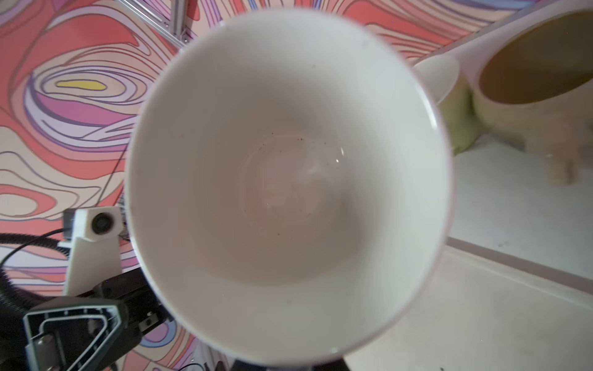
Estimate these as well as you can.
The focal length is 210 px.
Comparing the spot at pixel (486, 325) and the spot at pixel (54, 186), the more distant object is the spot at pixel (54, 186).
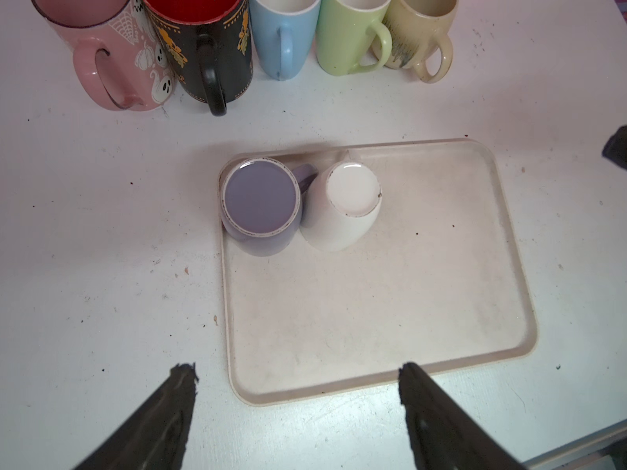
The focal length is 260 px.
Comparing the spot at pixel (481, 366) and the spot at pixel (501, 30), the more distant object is the spot at pixel (501, 30).
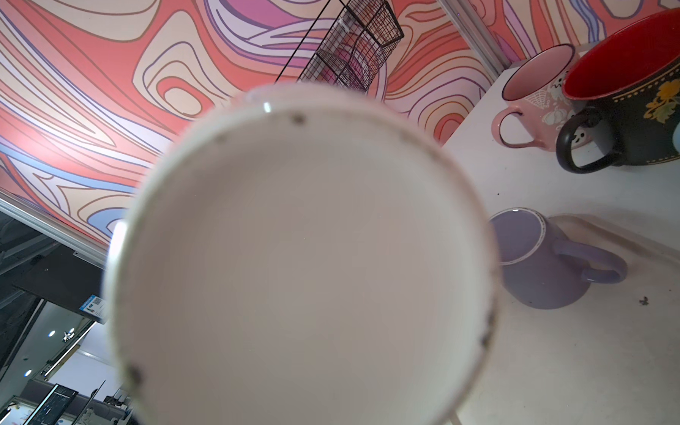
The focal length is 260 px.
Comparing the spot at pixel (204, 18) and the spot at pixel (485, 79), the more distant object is the spot at pixel (485, 79).
